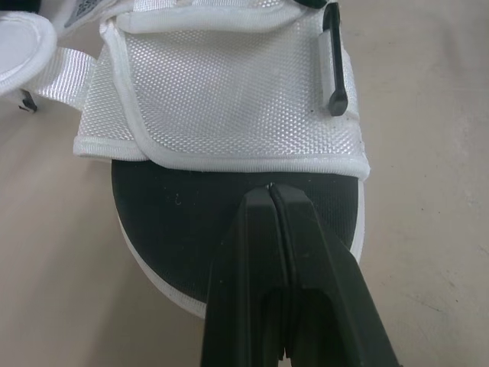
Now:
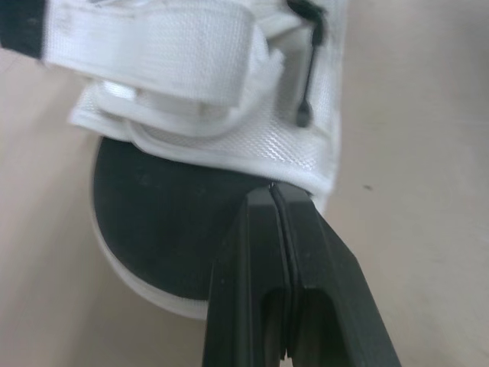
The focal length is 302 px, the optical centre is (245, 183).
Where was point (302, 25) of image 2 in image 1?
moved
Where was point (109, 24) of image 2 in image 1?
out of view
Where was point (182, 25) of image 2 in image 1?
out of view
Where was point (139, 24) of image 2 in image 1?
out of view
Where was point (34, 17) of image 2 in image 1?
out of view
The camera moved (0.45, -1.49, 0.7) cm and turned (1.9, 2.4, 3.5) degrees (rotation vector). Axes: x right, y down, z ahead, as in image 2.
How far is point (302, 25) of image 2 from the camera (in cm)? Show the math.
In image 1: it moved, so can't triangulate
Estimated depth ~ 10.2 cm
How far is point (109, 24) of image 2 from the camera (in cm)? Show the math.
In image 1: out of view, so can't triangulate
Estimated depth ~ 10.0 cm
